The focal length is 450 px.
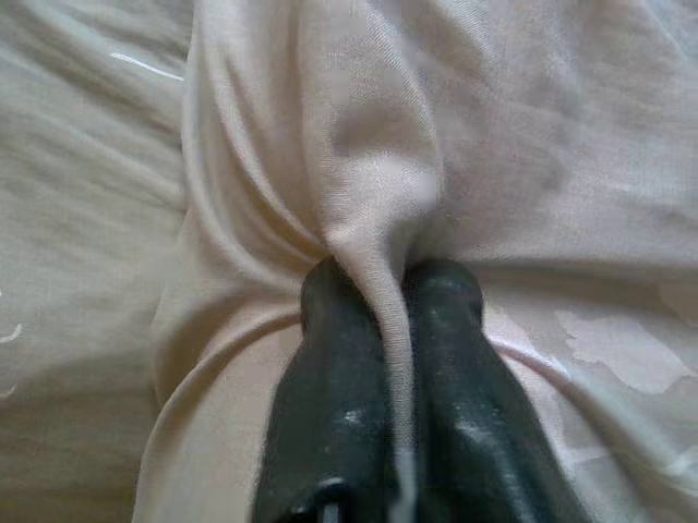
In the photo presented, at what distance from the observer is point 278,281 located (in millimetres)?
107

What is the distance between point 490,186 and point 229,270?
6.9 cm

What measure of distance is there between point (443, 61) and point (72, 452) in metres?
0.148

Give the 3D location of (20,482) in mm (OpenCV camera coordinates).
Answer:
(-99, 65, 128)

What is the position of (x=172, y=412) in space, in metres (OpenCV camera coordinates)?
(-0.049, 0.042, 0.119)

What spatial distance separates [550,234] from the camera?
3.87 inches

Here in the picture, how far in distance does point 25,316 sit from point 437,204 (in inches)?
4.75

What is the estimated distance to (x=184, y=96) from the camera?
14.2cm

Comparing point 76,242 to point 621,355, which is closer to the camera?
point 621,355

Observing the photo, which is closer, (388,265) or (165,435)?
(388,265)

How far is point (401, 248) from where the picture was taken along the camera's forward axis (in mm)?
73

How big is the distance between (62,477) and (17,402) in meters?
0.028

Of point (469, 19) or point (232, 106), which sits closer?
point (469, 19)

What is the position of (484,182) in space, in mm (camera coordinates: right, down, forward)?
(28, -17, 92)

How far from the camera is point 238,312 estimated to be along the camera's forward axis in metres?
0.116

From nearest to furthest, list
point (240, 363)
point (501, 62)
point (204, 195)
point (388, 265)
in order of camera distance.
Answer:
1. point (388, 265)
2. point (501, 62)
3. point (240, 363)
4. point (204, 195)

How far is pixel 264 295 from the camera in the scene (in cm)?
11.0

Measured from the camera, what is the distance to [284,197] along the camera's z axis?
102mm

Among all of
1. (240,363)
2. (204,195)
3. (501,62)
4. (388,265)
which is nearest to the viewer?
(388,265)

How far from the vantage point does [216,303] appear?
11.9cm

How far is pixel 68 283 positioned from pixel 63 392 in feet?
0.104

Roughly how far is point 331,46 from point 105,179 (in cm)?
9.8

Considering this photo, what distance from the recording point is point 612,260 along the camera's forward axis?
0.329 feet
